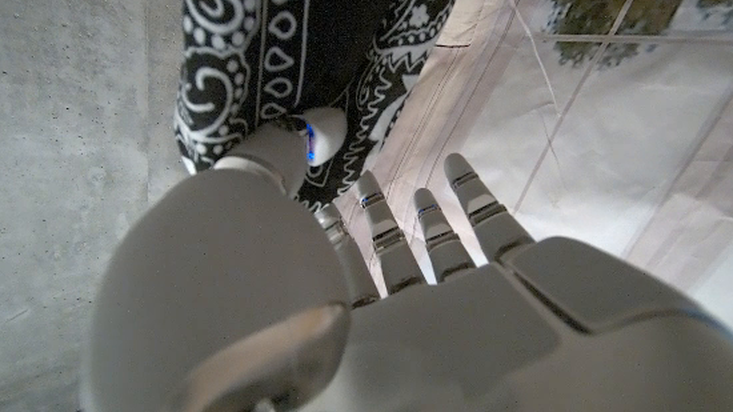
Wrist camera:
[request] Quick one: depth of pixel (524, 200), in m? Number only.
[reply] 0.256
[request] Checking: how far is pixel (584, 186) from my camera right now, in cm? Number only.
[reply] 22.3
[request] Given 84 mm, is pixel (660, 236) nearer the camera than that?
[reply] No.
